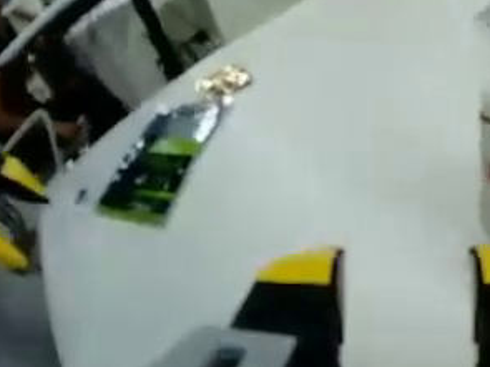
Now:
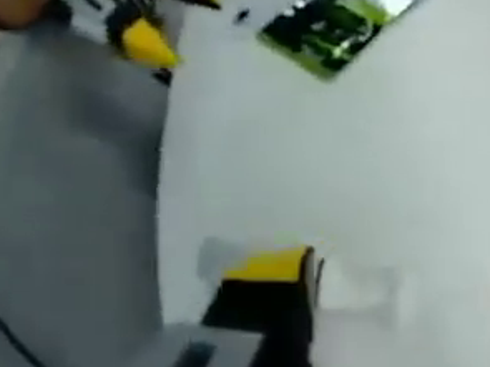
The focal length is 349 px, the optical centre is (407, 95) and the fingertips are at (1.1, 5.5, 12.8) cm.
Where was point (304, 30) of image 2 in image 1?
[132, 188]
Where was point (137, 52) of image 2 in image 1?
out of view
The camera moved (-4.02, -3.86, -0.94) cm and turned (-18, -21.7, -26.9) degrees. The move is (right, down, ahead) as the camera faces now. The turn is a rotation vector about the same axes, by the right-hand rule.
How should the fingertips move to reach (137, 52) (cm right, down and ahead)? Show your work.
Match in image 1: out of view, so can't triangulate
Estimated depth ~ 18.1 cm
Right of the camera ~ -18.2 cm
Down from the camera ~ -2.9 cm
From the fingertips = (right, down, depth) - fingertips = (-18.2, -2.9, 18.1) - (1.1, 5.5, 12.8) = (-19.3, -8.4, 5.3) cm
Between the fingers? no
